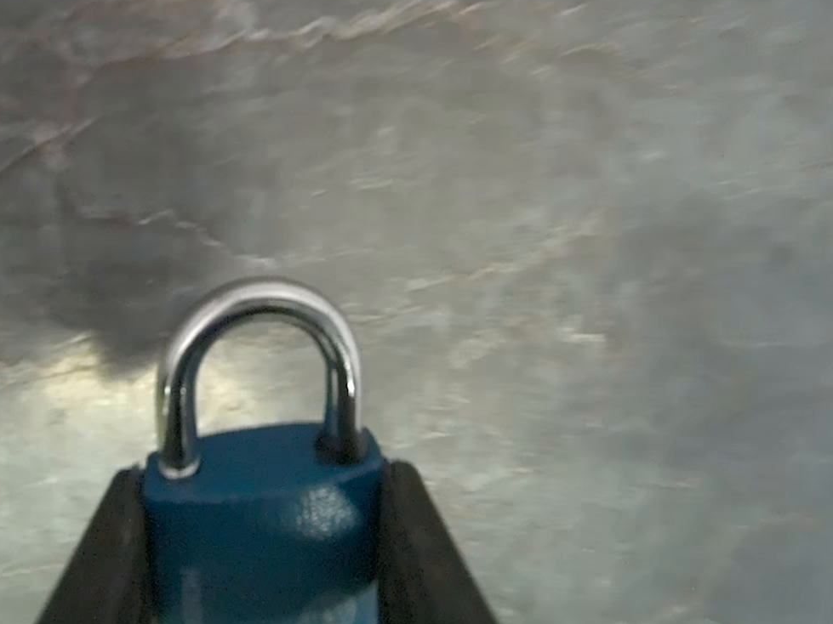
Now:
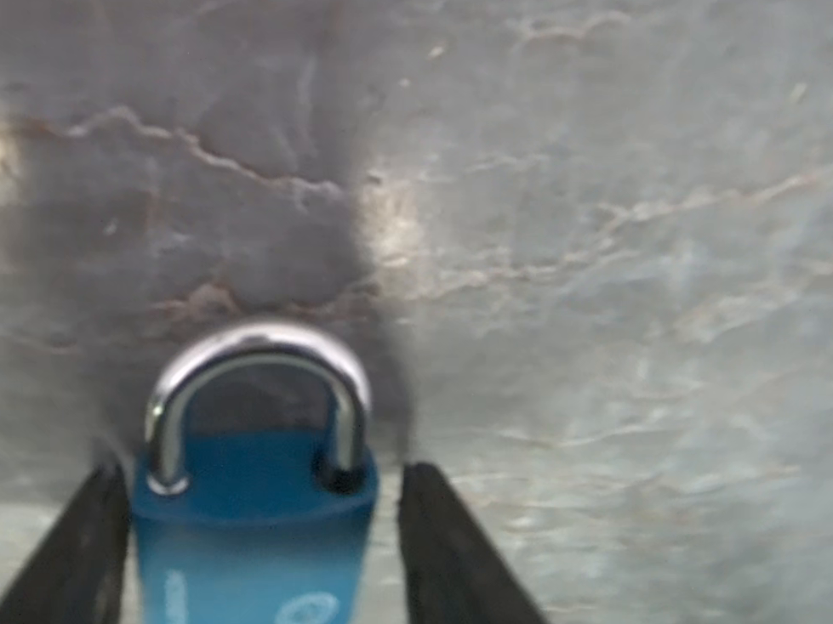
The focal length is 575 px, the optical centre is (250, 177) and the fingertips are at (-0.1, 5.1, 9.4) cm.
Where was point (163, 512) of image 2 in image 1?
[177, 495]
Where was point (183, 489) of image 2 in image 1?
[194, 471]
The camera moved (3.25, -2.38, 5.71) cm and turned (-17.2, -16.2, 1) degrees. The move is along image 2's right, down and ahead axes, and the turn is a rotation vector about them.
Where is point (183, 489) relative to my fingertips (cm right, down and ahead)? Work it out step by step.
Same point in image 1: (194, 471)
Lens distortion: small
With the camera's turn undone = (194, 471) rotated by (17.2, 16.2, -1) degrees = (360, 278)
Shift in y = 278 - 489 = -211 px
Pixels from centre = 278 - 177 = 101 px
Depth = (focal length × move down - pixels from centre × move ahead) / shift = (575 × (-2.38) - 101 × 5.71) / (-211) = (-1368.5 - 576.71) / (-211) = -1945.21 / (-211) = 9.2 cm
Right of the camera ≈ -1.1 cm
Down from the camera ≈ 4.7 cm
From the fingertips = (right, down, depth) - fingertips = (-1.1, 4.7, 9.2) - (-0.1, 5.1, 9.4) = (-1.0, -0.4, -0.2) cm
Would closing now pinch that exact spot? yes
